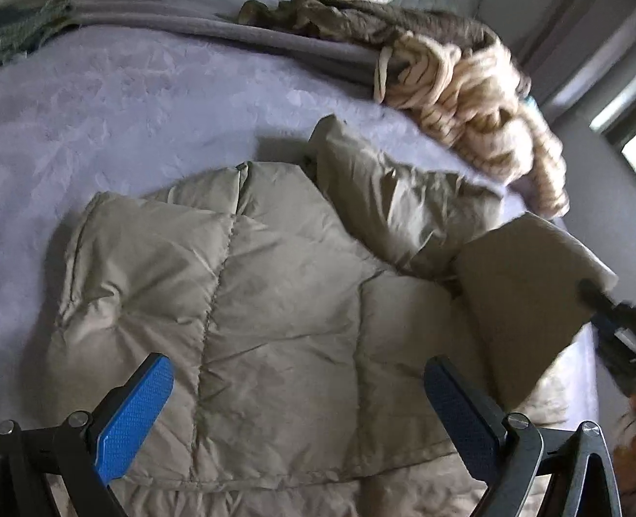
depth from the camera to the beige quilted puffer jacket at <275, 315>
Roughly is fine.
approx. 169 mm
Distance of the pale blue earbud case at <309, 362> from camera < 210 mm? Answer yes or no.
No pale blue earbud case in view, so I can't say.
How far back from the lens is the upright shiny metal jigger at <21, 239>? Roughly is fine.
This image doesn't seem to have an upright shiny metal jigger in it.
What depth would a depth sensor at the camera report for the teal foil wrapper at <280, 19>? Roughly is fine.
I can't tell, because I don't see any teal foil wrapper.
